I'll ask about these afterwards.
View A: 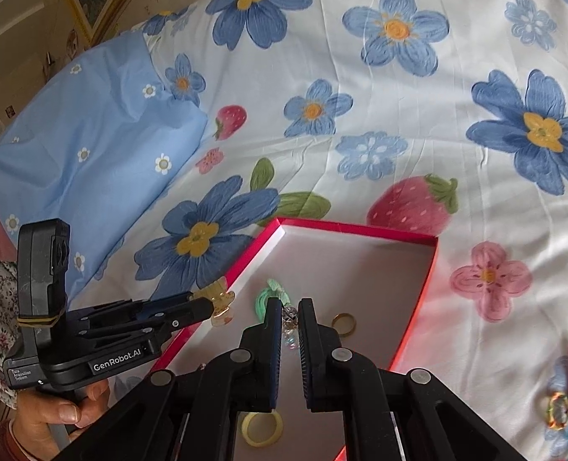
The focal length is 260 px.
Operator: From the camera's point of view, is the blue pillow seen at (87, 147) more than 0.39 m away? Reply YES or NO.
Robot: YES.
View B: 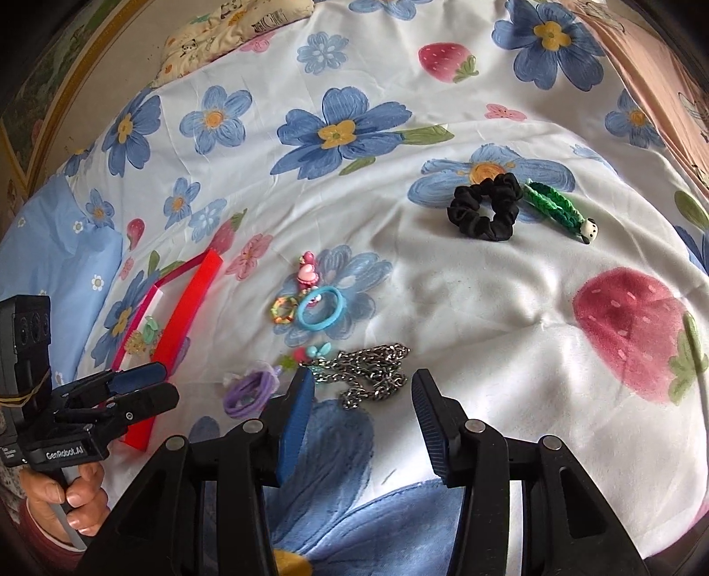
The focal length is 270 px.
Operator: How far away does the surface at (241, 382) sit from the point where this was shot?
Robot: 0.176 m.
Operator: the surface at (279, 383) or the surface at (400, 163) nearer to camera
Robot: The surface at (279, 383).
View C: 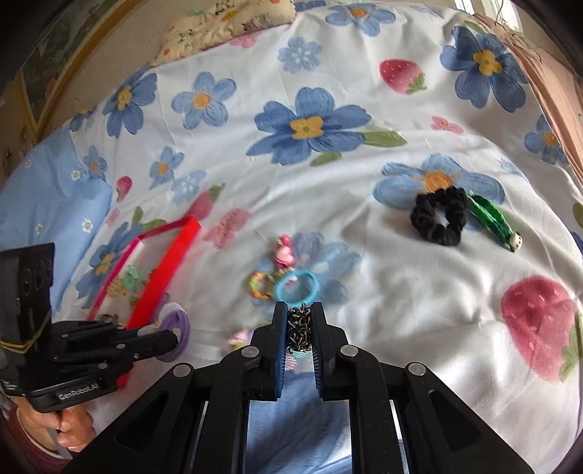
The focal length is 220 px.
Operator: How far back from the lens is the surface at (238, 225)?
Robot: 0.315 m.
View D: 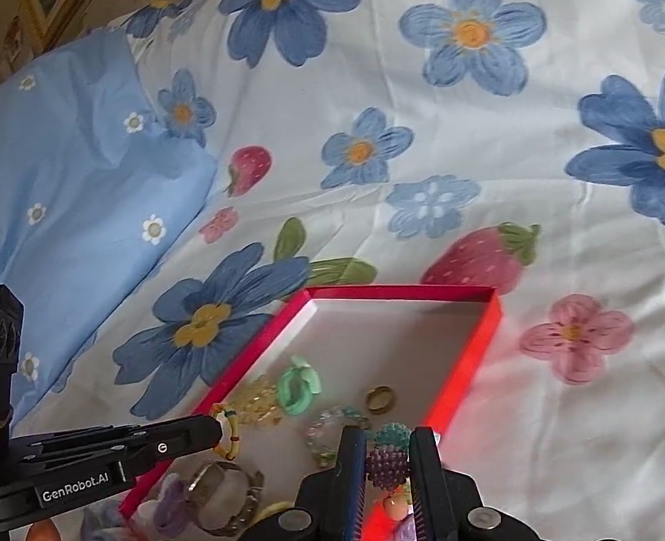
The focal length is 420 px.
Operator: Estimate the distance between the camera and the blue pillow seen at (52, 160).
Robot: 0.738 m.
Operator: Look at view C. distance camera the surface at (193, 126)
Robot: 0.492 m.
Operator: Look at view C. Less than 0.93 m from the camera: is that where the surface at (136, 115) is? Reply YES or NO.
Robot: YES.
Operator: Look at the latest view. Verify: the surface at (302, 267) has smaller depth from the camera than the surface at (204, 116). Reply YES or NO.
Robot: YES.
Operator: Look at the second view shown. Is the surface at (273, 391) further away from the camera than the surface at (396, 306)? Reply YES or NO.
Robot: NO.
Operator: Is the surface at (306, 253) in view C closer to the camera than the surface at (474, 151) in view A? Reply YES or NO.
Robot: YES.
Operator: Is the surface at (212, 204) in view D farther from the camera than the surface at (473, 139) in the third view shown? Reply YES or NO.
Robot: YES.
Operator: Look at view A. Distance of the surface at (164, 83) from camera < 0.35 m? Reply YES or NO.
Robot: NO.
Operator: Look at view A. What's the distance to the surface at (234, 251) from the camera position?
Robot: 0.348 m.
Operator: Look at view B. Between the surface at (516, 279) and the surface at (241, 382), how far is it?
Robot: 0.206 m.
